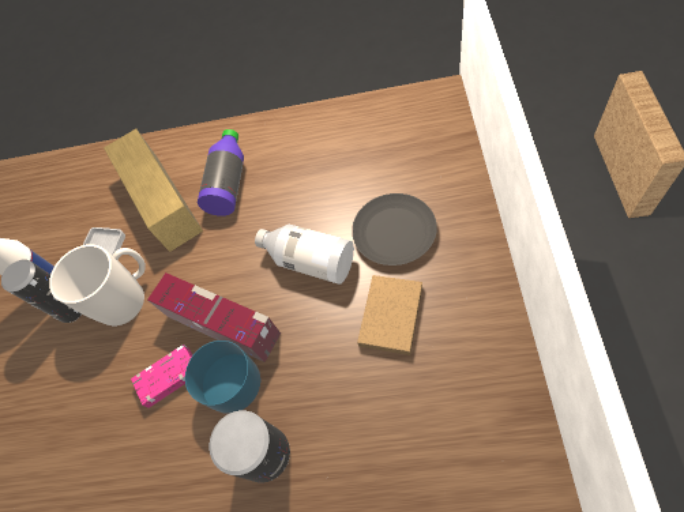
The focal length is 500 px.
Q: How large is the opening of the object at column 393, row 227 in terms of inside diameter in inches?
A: 5
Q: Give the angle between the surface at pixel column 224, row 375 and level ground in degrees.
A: 0
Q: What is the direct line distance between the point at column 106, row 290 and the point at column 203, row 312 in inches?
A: 6
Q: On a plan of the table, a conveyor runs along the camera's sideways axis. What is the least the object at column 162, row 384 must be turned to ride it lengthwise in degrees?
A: 33
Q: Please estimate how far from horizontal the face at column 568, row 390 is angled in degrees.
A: 90
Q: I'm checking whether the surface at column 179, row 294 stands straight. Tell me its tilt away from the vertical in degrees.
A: 90
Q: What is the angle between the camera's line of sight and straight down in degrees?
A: 30
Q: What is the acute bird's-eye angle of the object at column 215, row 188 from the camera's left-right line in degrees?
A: 87
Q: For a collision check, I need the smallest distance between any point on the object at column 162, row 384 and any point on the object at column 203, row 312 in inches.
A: 1
